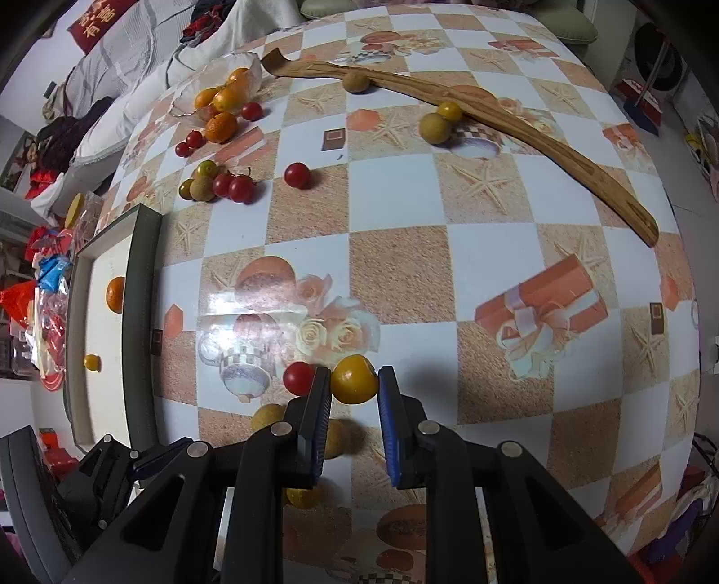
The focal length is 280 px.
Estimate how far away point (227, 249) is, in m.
0.210
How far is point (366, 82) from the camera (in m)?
0.197
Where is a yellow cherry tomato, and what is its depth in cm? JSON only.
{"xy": [353, 380], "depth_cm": 11.1}
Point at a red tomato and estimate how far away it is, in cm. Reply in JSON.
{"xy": [298, 376], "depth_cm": 15.9}
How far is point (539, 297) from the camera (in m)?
0.148
